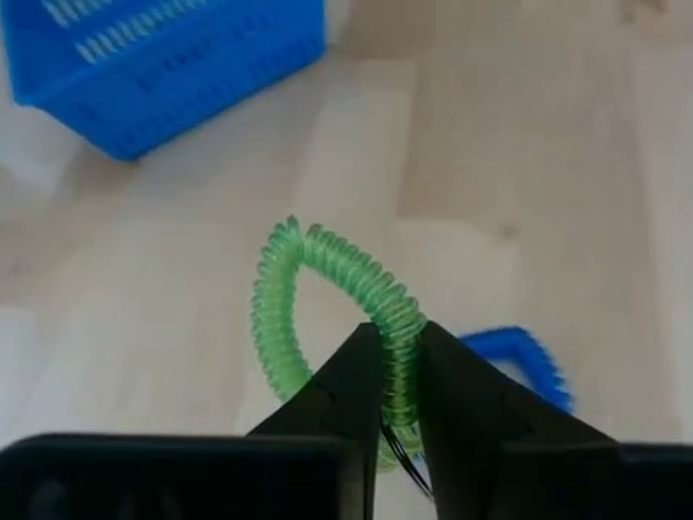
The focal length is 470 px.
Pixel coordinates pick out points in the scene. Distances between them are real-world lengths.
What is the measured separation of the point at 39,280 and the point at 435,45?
23.3cm

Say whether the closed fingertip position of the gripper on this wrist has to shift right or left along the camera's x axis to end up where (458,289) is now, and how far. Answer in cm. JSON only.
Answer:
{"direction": "right", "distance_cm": 3.4}

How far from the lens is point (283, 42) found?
0.246m

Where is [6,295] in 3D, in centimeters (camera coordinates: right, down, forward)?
(-16.3, 1.7, 22.0)

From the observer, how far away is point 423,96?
232 millimetres

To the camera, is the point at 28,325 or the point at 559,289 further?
the point at 28,325

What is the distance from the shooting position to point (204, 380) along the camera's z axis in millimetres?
178

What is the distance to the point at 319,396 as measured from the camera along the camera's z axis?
2.70 inches

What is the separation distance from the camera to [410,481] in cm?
14.7

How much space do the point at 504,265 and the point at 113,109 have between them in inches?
7.56

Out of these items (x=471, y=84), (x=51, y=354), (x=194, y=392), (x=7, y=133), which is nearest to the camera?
(x=194, y=392)

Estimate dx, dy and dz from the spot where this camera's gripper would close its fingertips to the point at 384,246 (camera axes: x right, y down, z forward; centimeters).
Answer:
(0.7, -2.6, 8.3)

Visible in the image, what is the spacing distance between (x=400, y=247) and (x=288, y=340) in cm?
9.0

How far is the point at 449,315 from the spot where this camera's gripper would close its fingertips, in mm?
69

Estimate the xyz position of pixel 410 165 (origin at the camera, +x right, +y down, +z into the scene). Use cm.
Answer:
(2.9, -4.3, 21.2)

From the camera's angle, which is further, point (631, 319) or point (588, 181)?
point (588, 181)

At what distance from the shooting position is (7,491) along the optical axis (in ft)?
0.112

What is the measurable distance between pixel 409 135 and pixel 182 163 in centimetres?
11.7

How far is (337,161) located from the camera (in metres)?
0.222

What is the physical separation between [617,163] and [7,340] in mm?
274

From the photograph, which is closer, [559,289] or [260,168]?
[559,289]

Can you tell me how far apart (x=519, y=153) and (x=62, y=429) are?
0.716ft

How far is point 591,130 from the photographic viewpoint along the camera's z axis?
202 mm

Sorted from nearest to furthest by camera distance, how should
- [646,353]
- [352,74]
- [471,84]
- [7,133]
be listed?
1. [646,353]
2. [471,84]
3. [352,74]
4. [7,133]

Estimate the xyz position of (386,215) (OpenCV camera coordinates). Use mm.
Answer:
(17, -19, 201)

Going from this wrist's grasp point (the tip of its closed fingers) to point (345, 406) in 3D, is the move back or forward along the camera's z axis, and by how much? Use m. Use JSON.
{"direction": "back", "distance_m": 0.044}

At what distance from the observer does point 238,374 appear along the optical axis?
177mm
